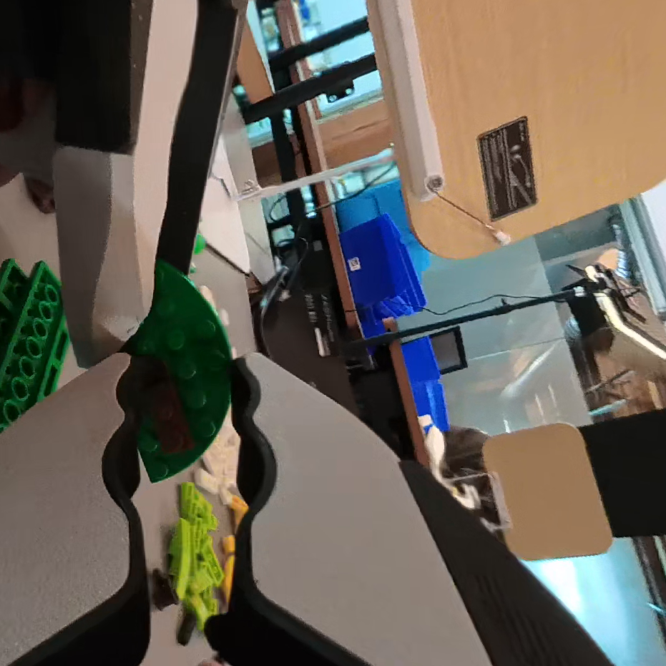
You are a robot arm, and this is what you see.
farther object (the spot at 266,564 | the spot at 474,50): The spot at 474,50
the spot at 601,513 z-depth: 158.5cm
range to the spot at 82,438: 9.0cm
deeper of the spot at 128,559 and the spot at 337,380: The spot at 337,380
